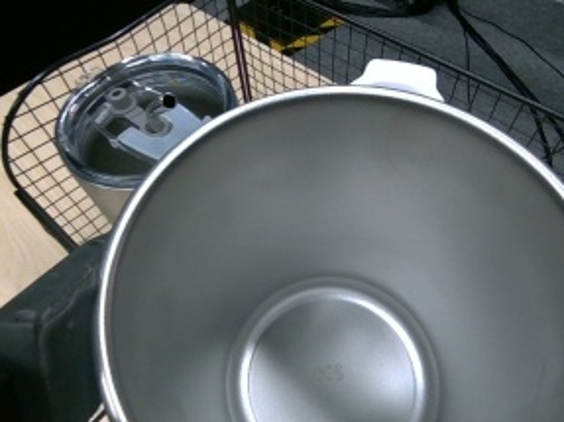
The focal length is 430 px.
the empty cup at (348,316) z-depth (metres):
0.11
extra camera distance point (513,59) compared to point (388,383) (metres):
1.33
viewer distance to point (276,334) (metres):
0.11
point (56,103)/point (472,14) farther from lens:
point (472,14)
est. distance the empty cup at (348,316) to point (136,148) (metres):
0.14
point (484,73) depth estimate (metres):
1.39
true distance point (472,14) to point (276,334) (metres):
1.81
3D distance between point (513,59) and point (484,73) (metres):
0.14
